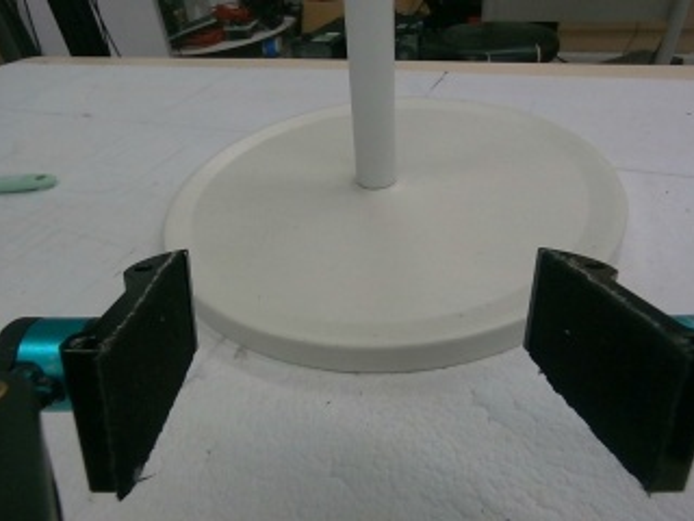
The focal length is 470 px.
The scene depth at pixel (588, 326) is 8.5 cm.
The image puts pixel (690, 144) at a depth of 24.7 cm.
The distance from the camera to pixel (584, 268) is 8.9 cm.
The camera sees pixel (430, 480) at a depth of 12.4 cm.
